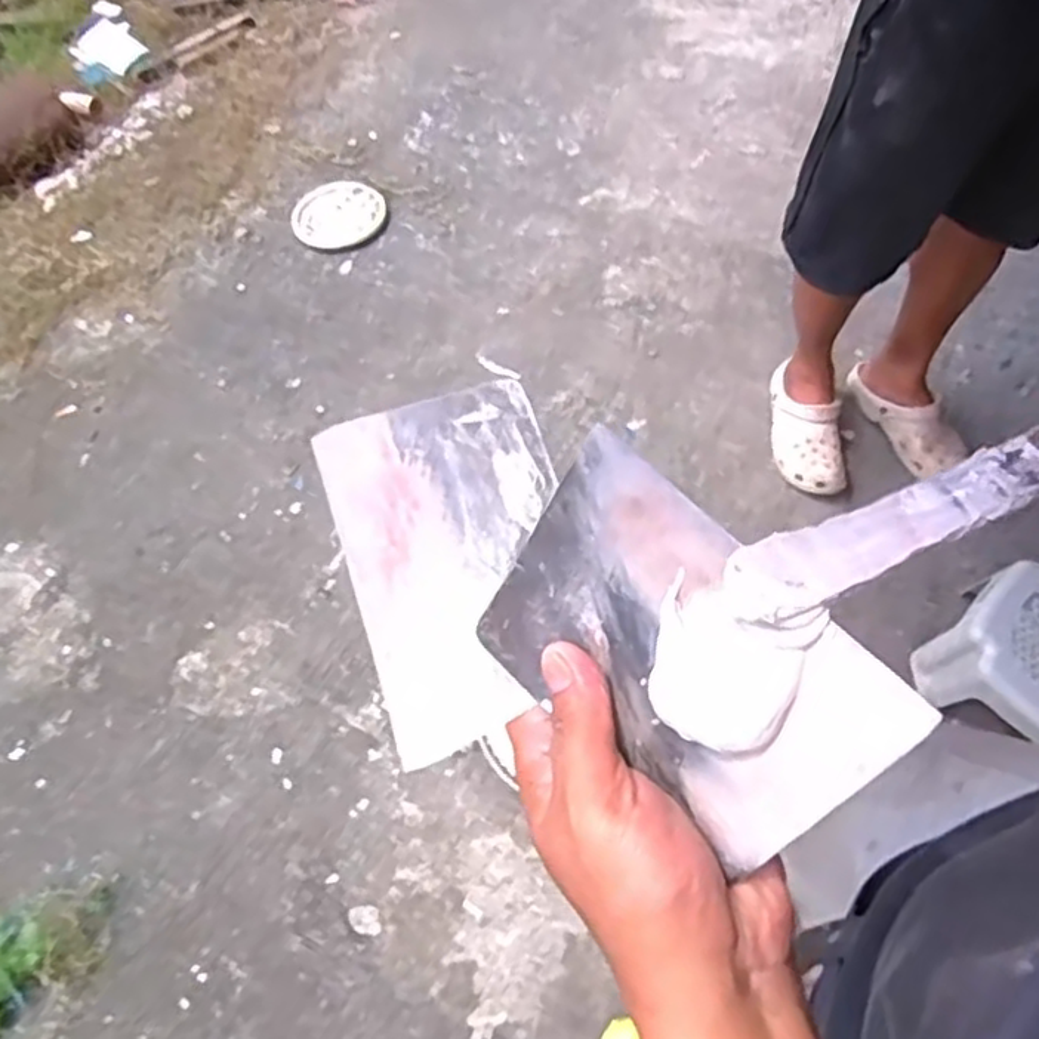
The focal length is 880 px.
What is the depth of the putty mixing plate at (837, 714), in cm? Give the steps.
Edge pixels: (536, 525), (844, 803)
True span ~ 14.0 cm
Span in pixels = sqrt((844 - 536)**2 + (803 - 525)**2) = 415 px
Depth = focal length * true span / span in pixels = 880 * 14.0 / 415 = 29.7 cm
